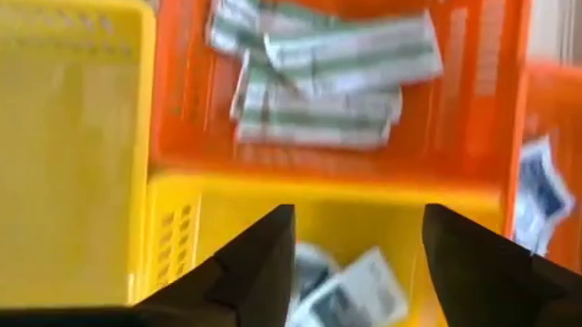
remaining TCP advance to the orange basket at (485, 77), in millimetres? ~95 millimetres.
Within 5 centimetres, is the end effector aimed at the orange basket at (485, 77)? No.
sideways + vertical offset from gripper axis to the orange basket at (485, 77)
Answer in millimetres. Right: 65 millimetres, up: 22 millimetres.
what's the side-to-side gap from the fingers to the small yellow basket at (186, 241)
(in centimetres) Left: 7.8 centimetres.
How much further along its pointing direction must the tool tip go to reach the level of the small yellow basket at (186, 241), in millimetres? ~68 millimetres.
